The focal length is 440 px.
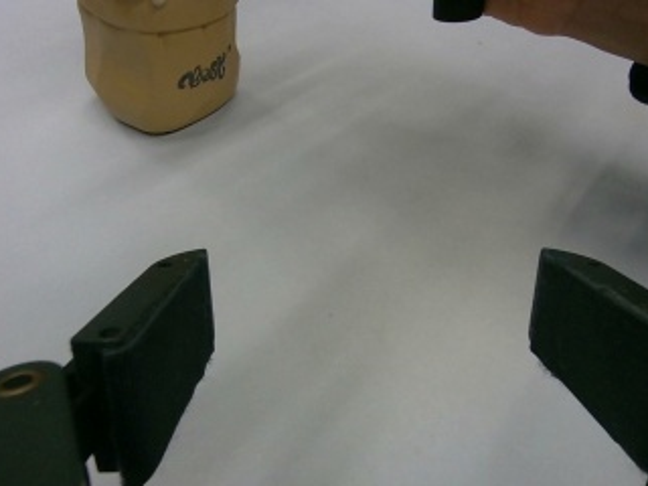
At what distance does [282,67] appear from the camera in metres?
0.309

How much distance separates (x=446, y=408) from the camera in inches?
7.16

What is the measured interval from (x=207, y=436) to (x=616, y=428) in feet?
0.441

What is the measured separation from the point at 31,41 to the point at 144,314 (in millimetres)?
298

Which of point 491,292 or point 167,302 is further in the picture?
point 491,292

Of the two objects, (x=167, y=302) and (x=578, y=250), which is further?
(x=578, y=250)

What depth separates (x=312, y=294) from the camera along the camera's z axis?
204mm

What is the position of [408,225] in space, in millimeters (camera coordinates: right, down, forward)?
(46, -9, 239)

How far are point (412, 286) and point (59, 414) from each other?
178 millimetres

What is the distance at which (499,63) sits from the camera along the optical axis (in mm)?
362

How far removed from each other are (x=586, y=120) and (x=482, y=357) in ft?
0.779

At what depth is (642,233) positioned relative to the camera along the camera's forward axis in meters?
0.265

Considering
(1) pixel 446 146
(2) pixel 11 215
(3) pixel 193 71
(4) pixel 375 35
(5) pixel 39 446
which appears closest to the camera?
(5) pixel 39 446

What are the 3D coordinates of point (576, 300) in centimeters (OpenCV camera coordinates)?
(4.8, 1.1, 8.2)

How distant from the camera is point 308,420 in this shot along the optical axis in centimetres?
17.1

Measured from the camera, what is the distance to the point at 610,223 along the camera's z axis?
10.46 inches

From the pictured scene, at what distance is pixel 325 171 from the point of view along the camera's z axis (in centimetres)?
25.4

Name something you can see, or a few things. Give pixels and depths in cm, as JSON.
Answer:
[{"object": "cup", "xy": [160, 61], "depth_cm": 21.6}]
